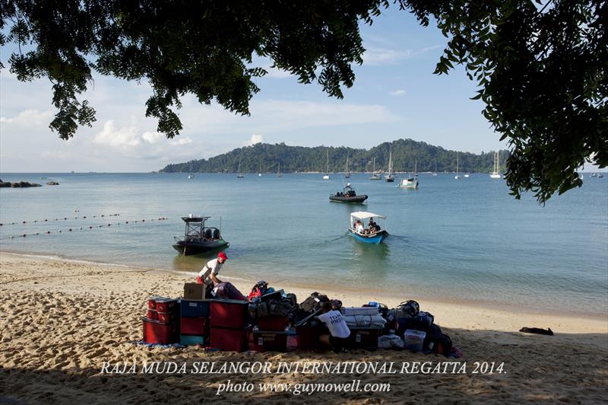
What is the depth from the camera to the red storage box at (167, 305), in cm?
773.0
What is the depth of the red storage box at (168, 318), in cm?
773.4
